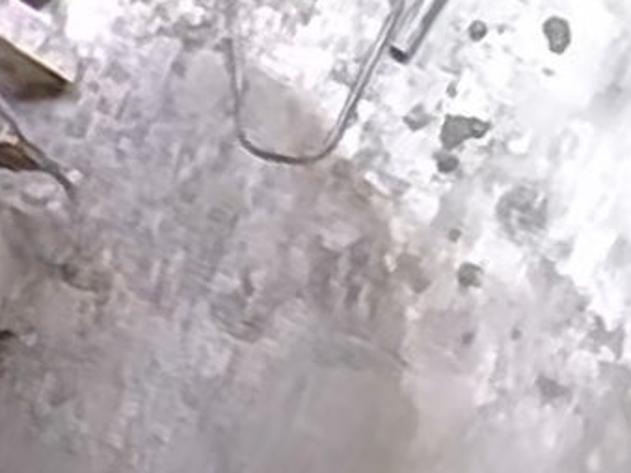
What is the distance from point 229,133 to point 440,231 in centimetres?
20.2

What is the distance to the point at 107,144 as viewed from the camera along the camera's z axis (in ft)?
4.221

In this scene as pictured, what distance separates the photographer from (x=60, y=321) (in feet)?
4.146

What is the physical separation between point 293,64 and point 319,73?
24mm

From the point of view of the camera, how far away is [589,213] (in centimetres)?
127.2

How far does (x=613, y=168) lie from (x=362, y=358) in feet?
0.898

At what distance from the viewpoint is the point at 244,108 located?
129.1 centimetres

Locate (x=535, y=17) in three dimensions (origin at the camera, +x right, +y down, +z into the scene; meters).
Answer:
(0.193, -0.192, 1.298)

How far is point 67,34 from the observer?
4.238ft

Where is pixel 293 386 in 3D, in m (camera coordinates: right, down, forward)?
(-0.019, 0.127, 1.251)

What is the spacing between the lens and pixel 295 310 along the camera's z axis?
49.61 inches

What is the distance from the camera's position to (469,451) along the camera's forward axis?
1.244 metres

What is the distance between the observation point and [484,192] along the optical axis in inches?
50.21

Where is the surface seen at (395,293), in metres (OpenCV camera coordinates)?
(0.069, 0.049, 1.261)

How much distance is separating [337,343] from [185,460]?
0.162m

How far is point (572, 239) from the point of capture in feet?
4.164

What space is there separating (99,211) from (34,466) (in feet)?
0.732

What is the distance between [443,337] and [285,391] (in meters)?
0.143
